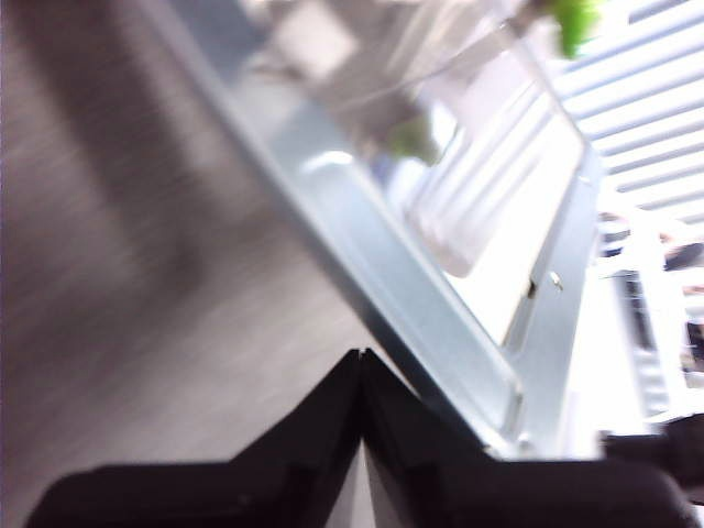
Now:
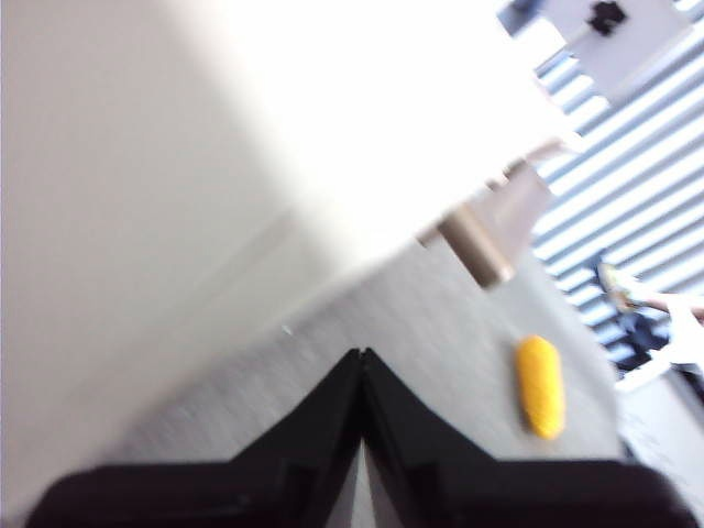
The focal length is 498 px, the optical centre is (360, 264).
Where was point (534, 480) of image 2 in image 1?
on the gripper
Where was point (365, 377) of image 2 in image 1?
on the gripper
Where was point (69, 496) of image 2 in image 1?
on the gripper
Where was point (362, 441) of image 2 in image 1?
on the gripper
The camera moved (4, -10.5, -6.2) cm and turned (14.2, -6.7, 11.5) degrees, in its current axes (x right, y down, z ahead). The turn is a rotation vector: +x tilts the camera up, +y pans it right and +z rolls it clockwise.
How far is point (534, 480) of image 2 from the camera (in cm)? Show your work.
In image 1: it moves with the camera, so can't triangulate
Depth ≈ 5.4 cm
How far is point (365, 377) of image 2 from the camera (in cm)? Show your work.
In image 1: it moves with the camera, so can't triangulate
Depth ≈ 11.2 cm
